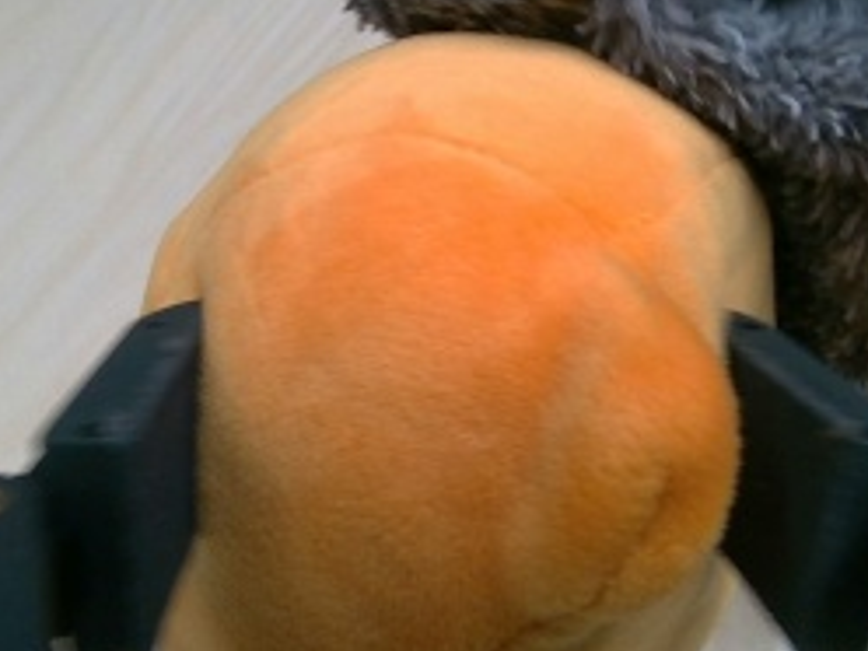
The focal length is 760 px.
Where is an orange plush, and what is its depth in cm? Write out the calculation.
Location: (470, 250)
Edge pixels: (204, 378), (726, 378)
Span in pixels = 726 - 204 = 522 px
Physical span ≈ 5.4 cm
Distance from the camera = focal length * physical span / span in pixels = 760 * 5.4 / 522 = 7.9 cm
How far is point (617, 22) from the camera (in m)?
0.107
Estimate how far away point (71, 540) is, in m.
0.068
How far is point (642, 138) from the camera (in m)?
0.085
